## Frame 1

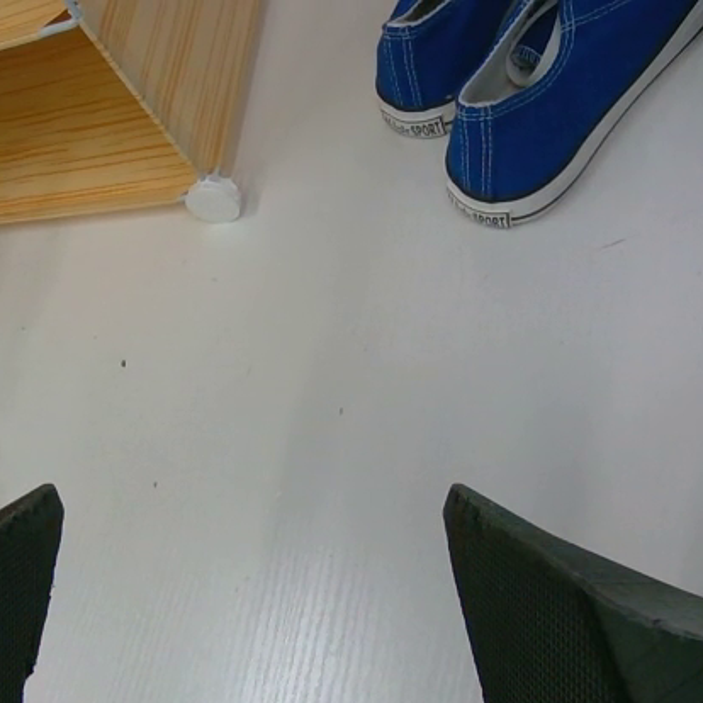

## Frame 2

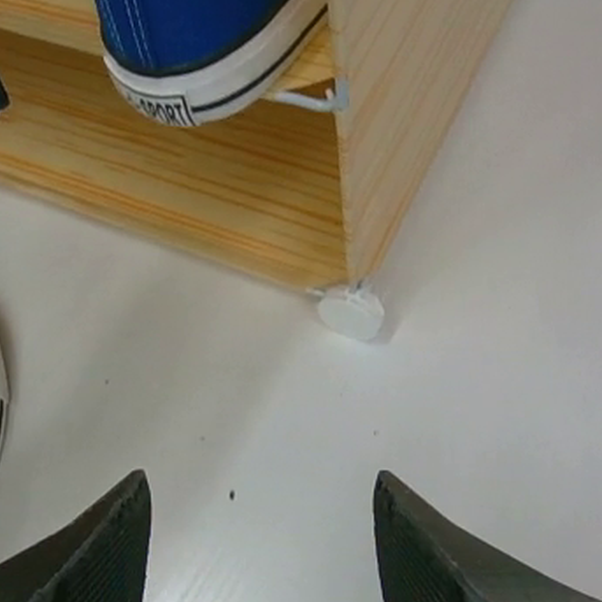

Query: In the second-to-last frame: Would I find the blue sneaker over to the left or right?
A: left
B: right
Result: B
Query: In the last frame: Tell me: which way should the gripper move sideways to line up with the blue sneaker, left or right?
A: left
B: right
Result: A
